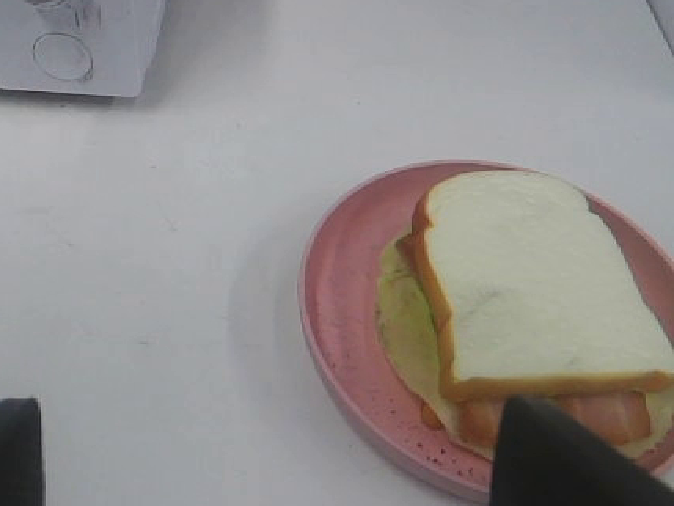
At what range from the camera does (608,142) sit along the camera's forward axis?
1.810ft

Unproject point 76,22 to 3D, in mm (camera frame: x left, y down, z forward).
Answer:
(155, -137, 457)

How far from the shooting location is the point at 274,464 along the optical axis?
37.6 centimetres

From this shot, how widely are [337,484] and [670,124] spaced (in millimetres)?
361

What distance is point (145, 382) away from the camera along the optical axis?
395 millimetres

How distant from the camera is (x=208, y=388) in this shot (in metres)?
0.397

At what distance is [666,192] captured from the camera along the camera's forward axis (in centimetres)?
52.6

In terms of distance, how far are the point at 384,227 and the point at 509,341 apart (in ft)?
0.376

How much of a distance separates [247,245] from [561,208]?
0.576ft

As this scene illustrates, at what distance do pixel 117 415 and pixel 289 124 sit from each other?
235 mm

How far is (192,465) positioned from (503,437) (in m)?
0.277

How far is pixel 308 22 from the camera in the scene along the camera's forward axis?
60.3 cm

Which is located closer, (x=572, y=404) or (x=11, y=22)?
(x=572, y=404)

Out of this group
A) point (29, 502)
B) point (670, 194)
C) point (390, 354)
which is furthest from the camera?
point (670, 194)

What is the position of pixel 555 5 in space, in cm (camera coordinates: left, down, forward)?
(-17.3, -19.8, 65.0)

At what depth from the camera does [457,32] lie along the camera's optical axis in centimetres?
61.5

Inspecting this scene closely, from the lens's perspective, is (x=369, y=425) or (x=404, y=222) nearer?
(x=369, y=425)

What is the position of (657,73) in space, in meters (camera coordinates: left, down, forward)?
(-0.235, -0.133, 0.606)

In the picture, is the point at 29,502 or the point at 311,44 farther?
the point at 311,44

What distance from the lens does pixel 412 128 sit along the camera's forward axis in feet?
1.769

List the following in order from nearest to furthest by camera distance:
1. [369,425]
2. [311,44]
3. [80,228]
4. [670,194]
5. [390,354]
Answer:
1. [369,425]
2. [390,354]
3. [80,228]
4. [670,194]
5. [311,44]

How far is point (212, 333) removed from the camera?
1.371ft

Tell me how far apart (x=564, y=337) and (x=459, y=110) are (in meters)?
0.223
